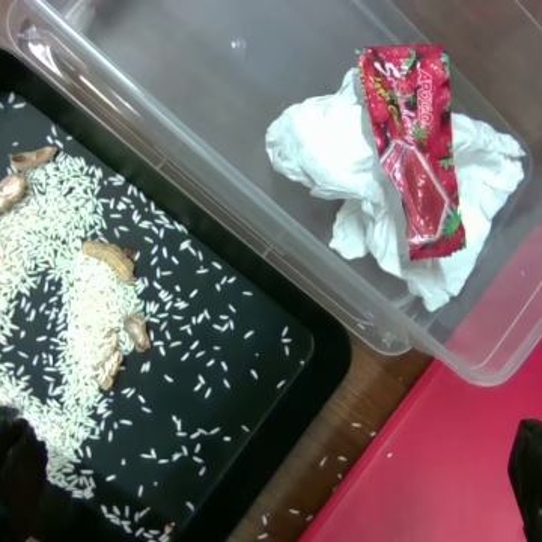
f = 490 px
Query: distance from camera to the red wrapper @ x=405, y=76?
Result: Around 295 mm.
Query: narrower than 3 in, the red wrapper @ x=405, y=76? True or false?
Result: True.
